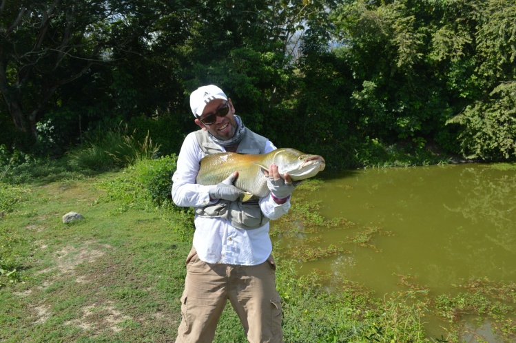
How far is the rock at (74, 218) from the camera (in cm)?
548.4
